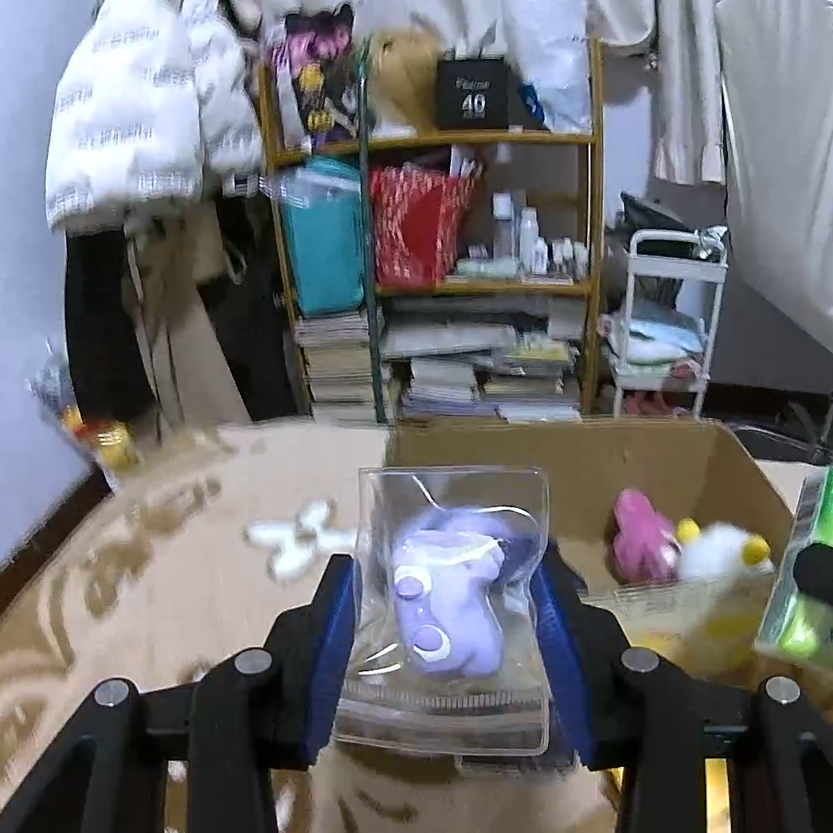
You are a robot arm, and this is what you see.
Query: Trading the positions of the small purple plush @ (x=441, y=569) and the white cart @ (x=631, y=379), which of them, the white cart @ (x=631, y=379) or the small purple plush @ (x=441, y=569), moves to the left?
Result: The white cart.
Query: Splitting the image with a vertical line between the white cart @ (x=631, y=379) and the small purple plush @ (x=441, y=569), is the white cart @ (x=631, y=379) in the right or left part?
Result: Right.
